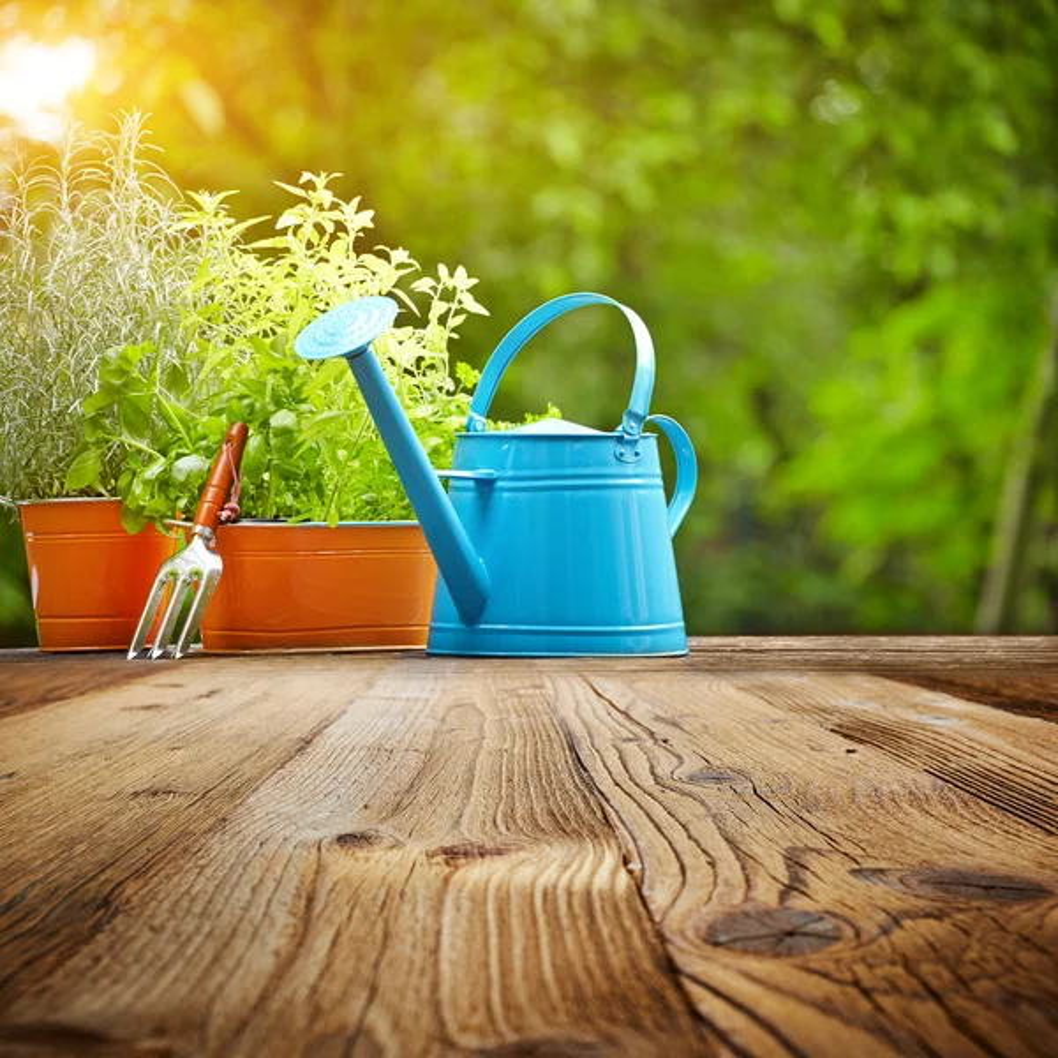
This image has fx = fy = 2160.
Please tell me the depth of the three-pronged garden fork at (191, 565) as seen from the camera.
6.2 feet

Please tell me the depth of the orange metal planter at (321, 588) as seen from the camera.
6.4 feet

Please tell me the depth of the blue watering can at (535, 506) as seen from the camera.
6.4 feet

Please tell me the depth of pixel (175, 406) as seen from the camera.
6.6 feet

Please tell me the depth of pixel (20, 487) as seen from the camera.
6.8 feet

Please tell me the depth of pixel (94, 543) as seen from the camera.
6.6 feet

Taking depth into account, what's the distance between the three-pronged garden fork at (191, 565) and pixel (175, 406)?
0.6 feet

